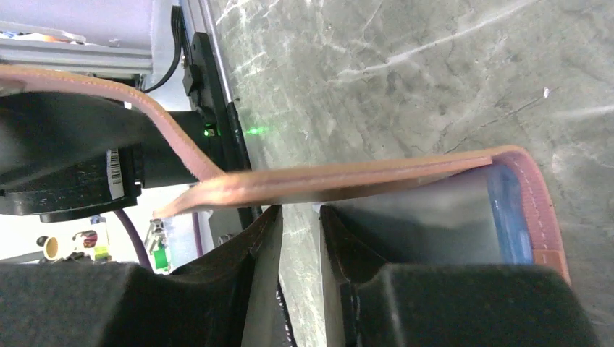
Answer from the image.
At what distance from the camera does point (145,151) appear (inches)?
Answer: 9.0
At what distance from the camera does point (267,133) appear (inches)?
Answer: 8.2
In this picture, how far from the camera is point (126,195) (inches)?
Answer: 8.9
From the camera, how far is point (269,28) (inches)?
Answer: 7.5
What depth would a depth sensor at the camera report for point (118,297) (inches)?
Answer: 1.2
